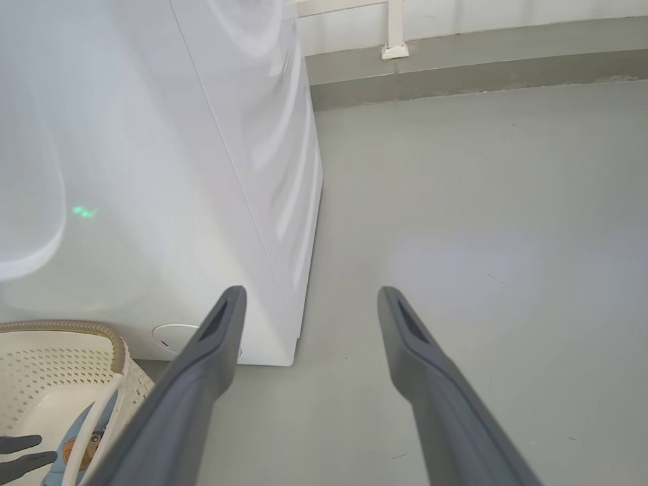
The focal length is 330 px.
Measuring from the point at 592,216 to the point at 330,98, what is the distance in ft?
2.017

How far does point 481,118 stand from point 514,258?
41.8cm

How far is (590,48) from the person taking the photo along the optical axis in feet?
2.473

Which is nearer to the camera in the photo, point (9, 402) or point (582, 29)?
point (9, 402)

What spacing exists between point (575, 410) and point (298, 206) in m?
0.378

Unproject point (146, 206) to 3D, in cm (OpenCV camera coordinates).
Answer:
(-12.4, -2.6, 22.2)

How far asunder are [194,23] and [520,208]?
541mm

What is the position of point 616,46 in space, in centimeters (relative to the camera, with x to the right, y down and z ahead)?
(65.7, -44.2, 74.7)

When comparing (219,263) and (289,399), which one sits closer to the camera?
(219,263)

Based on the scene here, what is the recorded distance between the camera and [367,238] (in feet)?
1.848

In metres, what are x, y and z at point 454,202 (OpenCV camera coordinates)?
(0.226, -0.071, 0.590)

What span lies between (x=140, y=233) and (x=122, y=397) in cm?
17.7

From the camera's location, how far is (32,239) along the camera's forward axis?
28.8cm

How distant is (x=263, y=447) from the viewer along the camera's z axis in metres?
0.362

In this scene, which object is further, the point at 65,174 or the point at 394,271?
the point at 394,271

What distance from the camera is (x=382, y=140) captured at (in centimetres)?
76.8

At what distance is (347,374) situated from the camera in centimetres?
40.8

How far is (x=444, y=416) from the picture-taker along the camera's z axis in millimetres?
62

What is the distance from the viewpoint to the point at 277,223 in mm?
359

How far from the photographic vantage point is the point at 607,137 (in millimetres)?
642

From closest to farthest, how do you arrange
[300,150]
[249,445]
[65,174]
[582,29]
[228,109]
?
[65,174]
[228,109]
[249,445]
[300,150]
[582,29]

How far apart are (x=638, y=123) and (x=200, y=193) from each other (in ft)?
2.784

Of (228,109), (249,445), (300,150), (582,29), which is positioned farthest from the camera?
(582,29)
